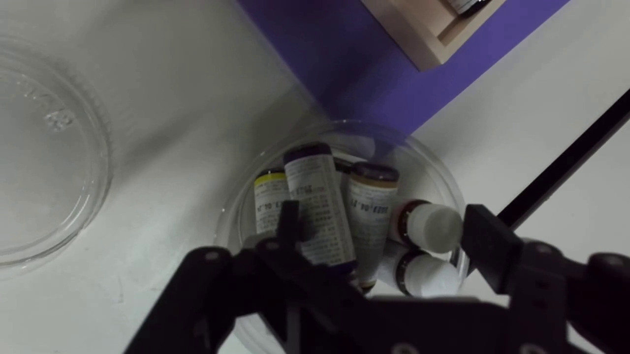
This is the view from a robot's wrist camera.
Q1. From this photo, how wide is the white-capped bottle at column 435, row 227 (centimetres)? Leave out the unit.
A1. 2.1

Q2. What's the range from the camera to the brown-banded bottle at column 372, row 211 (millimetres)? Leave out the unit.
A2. 168

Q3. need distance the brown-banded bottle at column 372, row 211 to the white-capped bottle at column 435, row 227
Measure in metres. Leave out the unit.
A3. 0.029

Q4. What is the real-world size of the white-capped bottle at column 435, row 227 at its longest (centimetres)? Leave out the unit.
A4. 3.3

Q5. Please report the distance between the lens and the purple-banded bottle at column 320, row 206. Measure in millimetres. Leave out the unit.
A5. 162

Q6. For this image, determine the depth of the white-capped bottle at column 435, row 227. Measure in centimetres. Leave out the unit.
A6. 16.3

